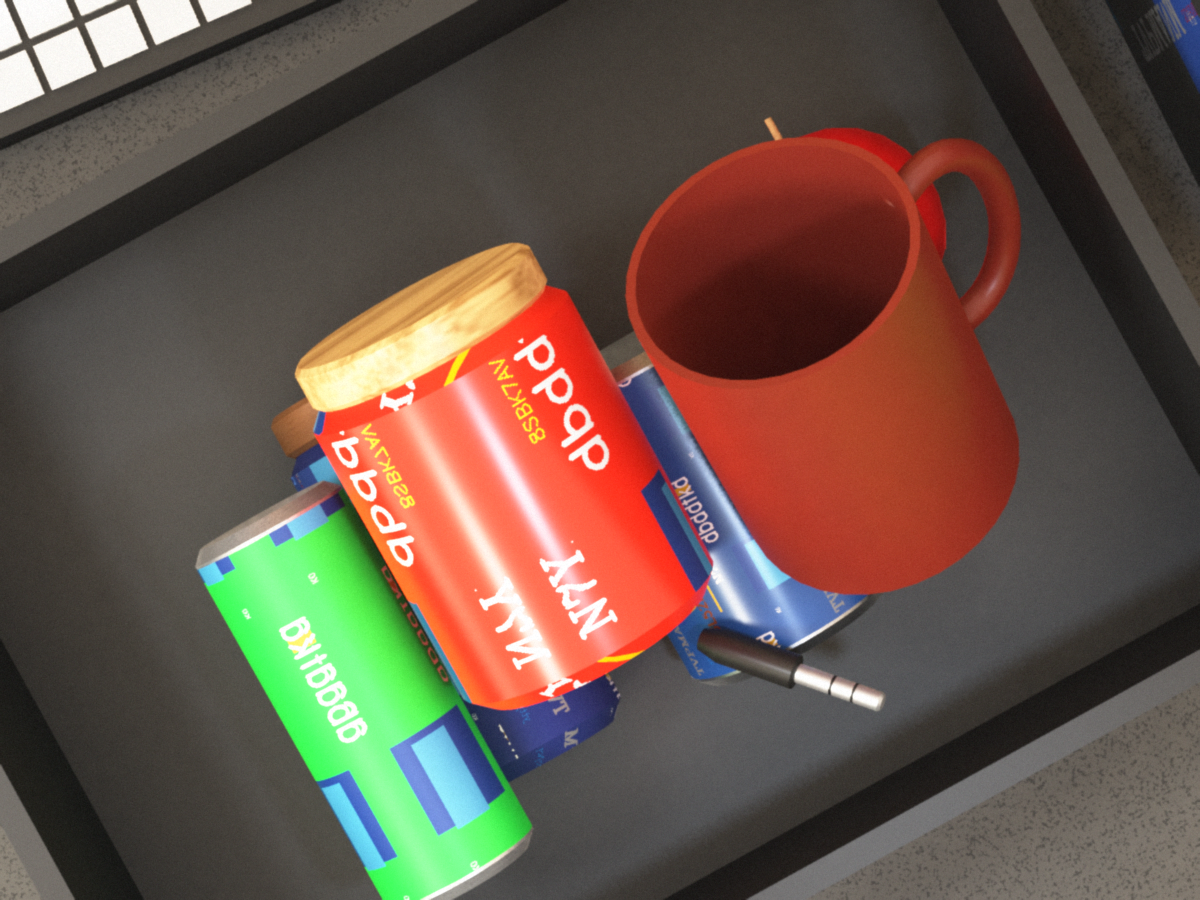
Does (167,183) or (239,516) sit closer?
(167,183)

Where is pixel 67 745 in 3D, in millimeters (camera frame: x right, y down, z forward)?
(-180, 100, 1277)

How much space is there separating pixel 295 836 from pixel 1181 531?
1.042 feet

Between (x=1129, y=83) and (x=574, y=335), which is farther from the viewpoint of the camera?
(x=1129, y=83)

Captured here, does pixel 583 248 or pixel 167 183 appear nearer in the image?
pixel 167 183

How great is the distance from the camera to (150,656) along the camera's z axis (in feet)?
4.191

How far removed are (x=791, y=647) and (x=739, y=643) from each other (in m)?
0.018

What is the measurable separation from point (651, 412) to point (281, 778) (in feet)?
0.637

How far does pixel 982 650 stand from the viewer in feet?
4.191

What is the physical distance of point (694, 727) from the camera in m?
1.277

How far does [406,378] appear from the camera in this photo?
1119 millimetres

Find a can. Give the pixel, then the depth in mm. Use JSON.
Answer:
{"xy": [365, 697], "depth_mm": 1177}

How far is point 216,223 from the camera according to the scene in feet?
4.195

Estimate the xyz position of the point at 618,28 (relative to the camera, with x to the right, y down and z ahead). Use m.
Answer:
(0.006, -0.143, 1.279)

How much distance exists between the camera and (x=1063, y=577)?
4.192 ft

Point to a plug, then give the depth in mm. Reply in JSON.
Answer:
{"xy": [781, 666], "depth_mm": 1191}

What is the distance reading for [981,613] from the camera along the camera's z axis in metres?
1.278

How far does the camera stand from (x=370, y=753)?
1178 millimetres

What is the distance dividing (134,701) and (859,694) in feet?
0.842
